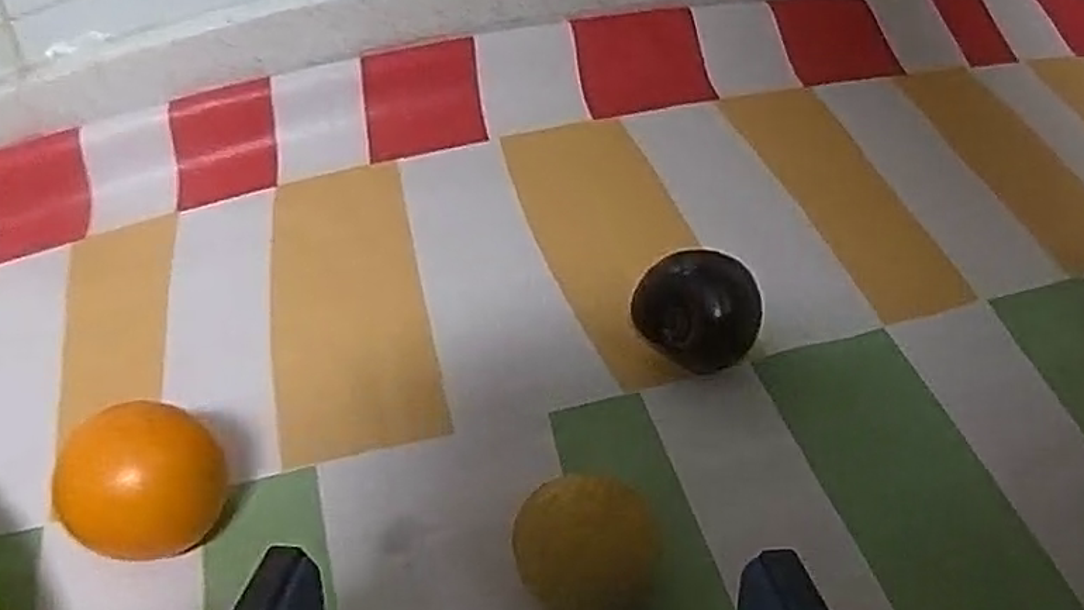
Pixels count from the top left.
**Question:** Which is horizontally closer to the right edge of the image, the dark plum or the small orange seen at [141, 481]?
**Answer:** The dark plum.

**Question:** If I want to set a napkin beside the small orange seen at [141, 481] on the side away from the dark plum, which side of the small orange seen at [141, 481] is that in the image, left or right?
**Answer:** Left.

